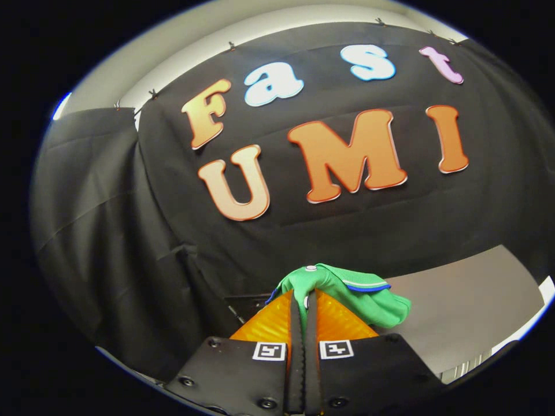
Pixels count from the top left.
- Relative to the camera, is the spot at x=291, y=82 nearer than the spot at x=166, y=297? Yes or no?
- yes
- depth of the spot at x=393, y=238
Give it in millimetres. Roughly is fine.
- I'd estimate 620 millimetres.
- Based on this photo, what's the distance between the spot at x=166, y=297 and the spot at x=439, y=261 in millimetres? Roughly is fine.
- Straight line: 1312 millimetres.
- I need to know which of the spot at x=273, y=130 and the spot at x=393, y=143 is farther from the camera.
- The spot at x=273, y=130 is further away.
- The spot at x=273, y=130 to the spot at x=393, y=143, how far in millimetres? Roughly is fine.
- Around 430 millimetres, point to point.
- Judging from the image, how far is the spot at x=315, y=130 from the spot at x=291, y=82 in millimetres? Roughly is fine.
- I'd say 252 millimetres.
